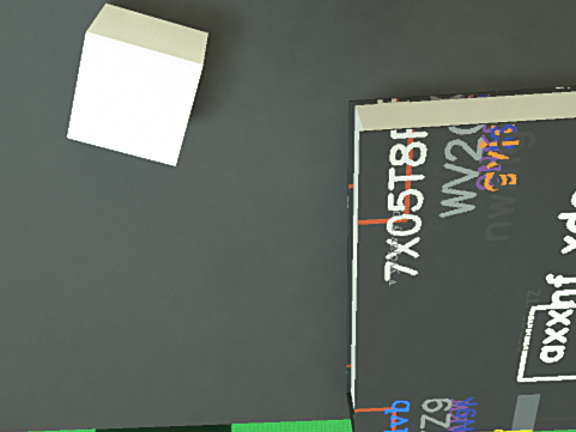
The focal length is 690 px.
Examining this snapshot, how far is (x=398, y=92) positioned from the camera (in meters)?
0.234

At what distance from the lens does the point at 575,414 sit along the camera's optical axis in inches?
11.02

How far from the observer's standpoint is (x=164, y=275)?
0.268 m

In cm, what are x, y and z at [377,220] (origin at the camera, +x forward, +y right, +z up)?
(22.9, 2.9, -0.2)

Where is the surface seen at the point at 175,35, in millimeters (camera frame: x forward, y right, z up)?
(207, -34, 54)

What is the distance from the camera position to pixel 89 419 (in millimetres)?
306

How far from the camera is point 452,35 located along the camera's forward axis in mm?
225

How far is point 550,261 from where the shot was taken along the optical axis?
0.790ft

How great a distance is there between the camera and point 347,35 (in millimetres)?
223

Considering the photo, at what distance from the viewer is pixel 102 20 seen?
197 millimetres

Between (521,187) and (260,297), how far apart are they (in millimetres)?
107

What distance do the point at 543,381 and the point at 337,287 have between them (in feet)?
0.278

